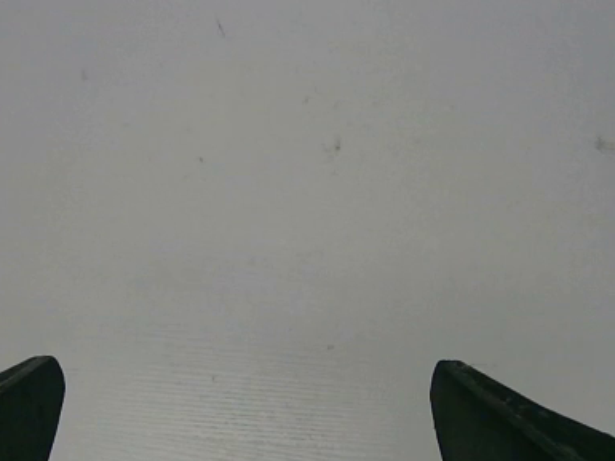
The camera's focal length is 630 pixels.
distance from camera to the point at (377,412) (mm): 369
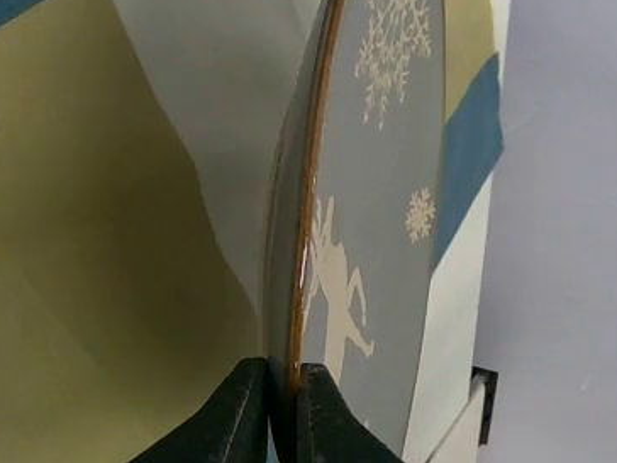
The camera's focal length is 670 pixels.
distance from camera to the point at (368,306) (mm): 241
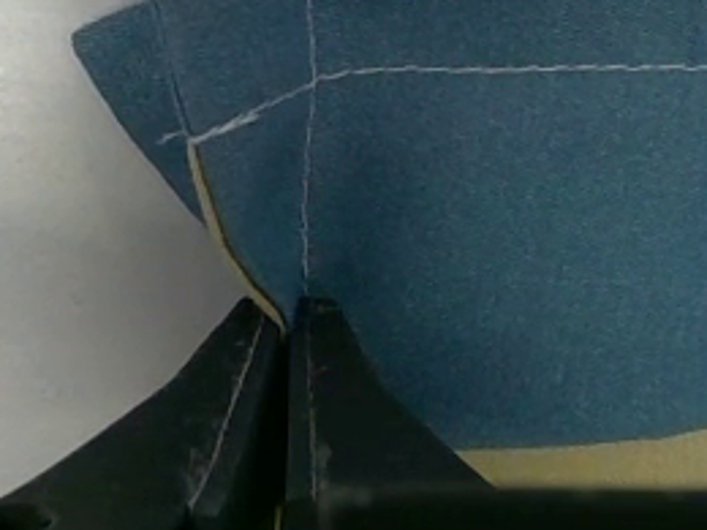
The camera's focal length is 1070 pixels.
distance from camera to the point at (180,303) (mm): 144
